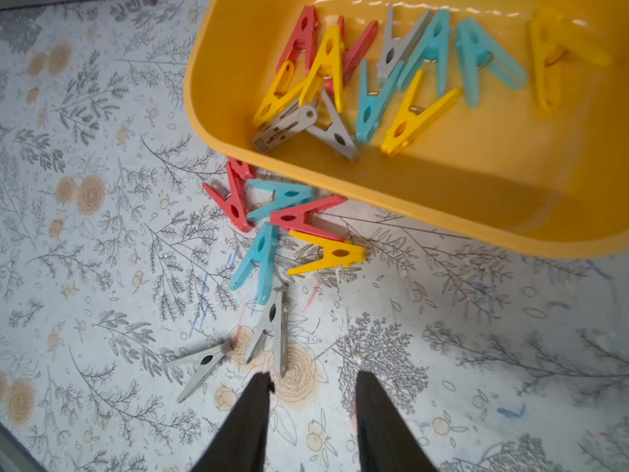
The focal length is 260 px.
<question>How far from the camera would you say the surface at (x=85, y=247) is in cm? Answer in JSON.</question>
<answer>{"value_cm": 26}</answer>
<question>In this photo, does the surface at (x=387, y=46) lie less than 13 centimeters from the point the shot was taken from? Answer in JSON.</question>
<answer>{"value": false}</answer>
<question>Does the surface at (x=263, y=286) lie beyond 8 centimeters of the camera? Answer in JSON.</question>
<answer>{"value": true}</answer>
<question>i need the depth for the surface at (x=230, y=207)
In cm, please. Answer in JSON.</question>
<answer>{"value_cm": 21}</answer>
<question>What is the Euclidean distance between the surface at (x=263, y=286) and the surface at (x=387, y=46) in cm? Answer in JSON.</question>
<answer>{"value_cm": 18}</answer>
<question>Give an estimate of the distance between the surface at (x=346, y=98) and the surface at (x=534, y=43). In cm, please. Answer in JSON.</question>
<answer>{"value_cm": 12}</answer>
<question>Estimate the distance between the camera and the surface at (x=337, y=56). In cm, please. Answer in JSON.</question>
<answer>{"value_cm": 18}</answer>
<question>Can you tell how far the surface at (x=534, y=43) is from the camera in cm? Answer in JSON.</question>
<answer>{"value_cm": 16}</answer>
